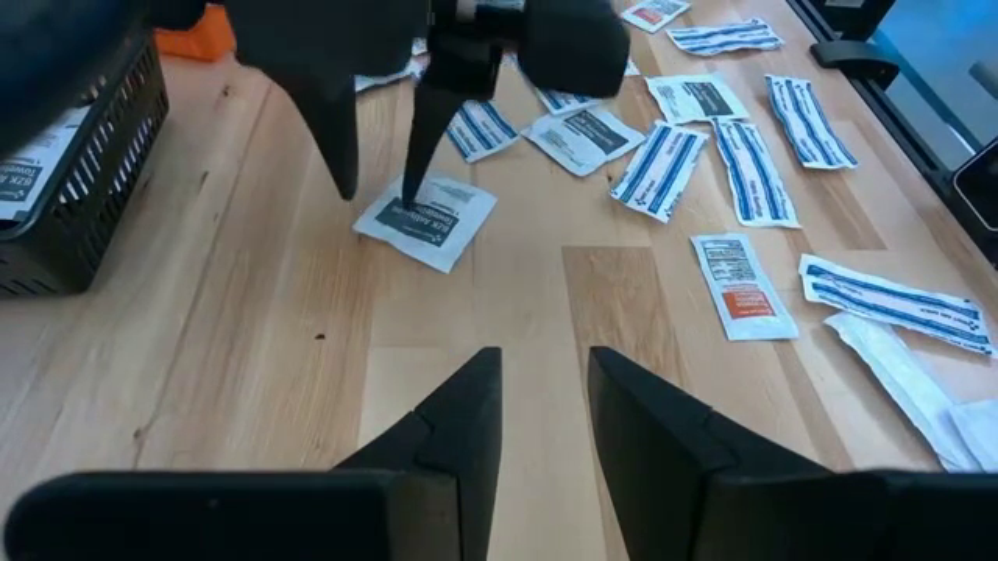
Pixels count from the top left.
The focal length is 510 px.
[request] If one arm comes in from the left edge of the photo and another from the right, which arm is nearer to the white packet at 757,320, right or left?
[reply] Right
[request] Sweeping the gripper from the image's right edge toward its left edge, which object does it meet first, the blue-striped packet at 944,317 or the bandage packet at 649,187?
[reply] The blue-striped packet
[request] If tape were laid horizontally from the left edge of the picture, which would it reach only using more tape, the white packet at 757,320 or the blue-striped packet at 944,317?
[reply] The blue-striped packet
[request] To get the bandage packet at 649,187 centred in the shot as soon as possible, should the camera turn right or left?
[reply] Right
